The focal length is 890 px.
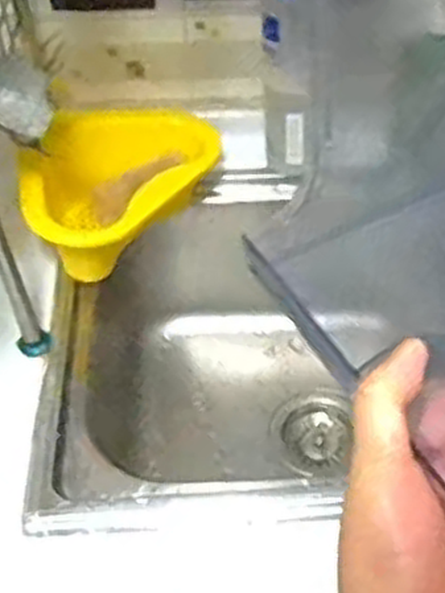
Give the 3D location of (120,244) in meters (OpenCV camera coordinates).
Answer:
(-0.094, -0.048, 0.859)

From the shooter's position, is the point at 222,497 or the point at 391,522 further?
the point at 222,497

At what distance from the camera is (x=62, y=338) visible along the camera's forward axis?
2.716 feet

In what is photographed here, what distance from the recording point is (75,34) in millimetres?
936

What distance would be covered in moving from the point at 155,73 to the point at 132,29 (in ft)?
0.170

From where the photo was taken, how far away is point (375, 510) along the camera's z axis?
31.6 centimetres

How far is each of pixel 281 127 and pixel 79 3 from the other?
0.782 feet

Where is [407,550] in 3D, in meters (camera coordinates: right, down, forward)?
(0.067, 0.091, 0.311)

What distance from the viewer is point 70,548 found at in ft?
2.292

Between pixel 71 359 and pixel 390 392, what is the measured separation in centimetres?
53.9

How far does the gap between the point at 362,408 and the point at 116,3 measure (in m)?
0.690

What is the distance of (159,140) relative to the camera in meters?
0.914

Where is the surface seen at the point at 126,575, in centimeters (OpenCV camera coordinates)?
(-7.3, 21.5, 68.6)

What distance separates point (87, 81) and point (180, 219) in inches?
6.89

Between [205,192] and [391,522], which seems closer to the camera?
[391,522]

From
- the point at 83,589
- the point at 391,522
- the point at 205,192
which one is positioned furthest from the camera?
the point at 205,192

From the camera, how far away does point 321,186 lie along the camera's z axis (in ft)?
3.254

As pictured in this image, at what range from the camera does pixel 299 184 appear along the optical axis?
98.9 centimetres

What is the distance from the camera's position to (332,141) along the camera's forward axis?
0.973 meters

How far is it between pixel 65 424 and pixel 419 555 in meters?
0.516

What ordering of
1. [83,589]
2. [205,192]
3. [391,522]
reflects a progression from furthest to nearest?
[205,192], [83,589], [391,522]

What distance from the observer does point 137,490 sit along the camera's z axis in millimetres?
719

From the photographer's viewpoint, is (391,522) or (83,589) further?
(83,589)
